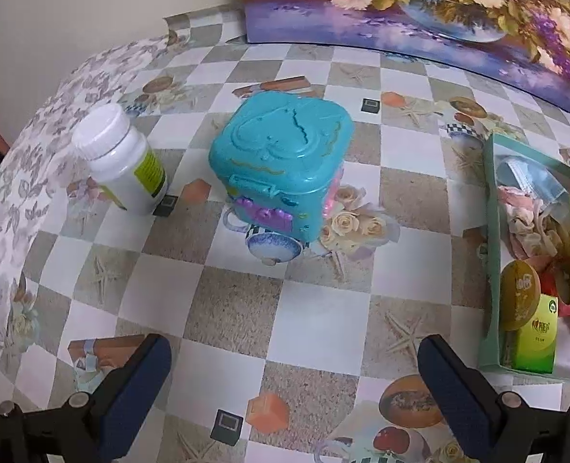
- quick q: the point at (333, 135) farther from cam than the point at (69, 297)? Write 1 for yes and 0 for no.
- 0
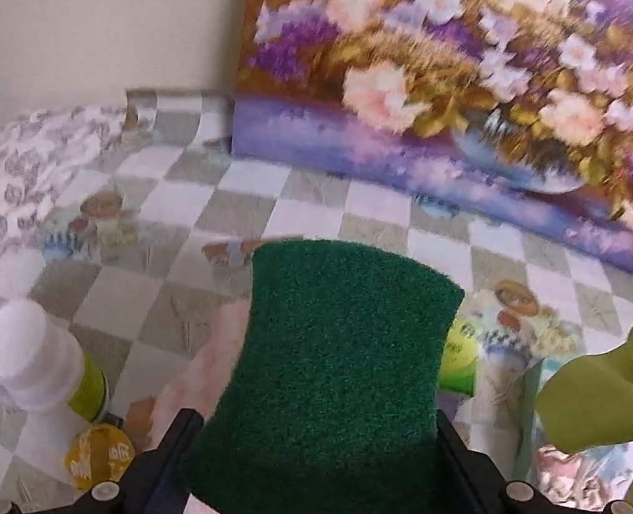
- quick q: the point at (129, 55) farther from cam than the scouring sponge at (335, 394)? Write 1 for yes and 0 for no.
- 1
